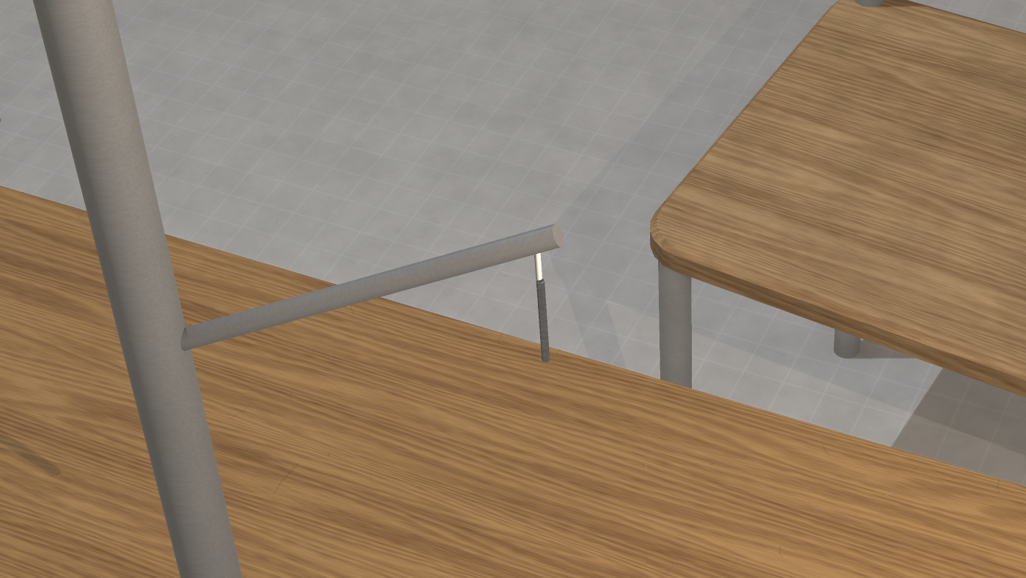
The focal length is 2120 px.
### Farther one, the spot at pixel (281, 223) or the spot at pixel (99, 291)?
spot at pixel (281, 223)

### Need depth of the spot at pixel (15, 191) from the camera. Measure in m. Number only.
1.37

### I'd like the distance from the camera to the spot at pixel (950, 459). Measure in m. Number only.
2.18

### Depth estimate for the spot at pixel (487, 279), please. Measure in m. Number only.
2.42

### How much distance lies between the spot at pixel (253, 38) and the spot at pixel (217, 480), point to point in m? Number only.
1.98

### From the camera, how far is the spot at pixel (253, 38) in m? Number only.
2.80

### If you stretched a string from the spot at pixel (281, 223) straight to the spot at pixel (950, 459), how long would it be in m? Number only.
0.84

